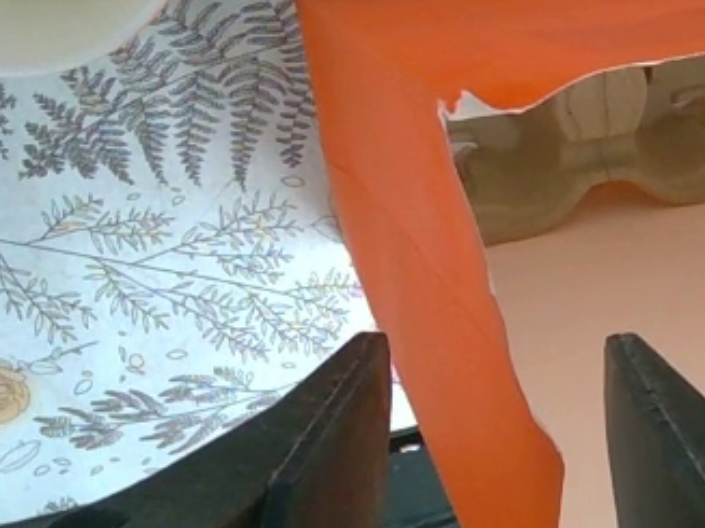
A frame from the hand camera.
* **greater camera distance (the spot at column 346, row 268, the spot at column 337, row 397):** The spot at column 346, row 268.
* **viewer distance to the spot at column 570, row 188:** 37 centimeters.
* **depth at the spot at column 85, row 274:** 40 centimeters.
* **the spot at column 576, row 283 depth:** 33 centimeters.
